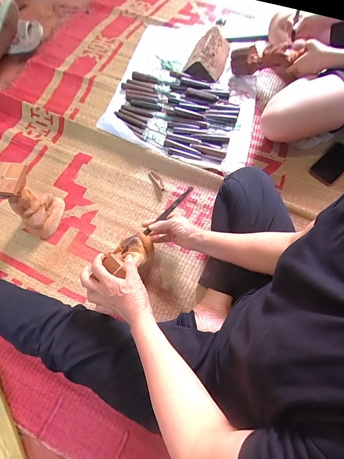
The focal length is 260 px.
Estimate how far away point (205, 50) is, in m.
0.901
